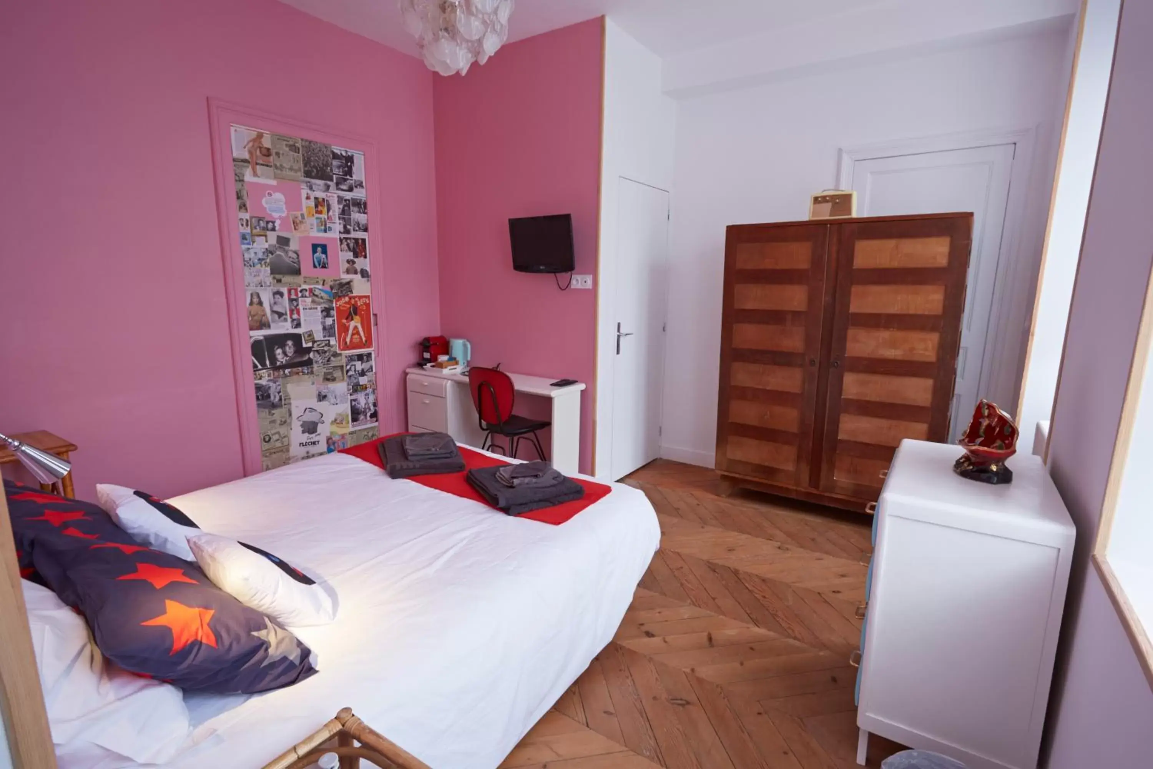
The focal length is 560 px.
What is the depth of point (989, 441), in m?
1.689
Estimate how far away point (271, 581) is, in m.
1.286
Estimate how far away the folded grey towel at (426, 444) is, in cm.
249.8
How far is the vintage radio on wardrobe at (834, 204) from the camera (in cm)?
318.0
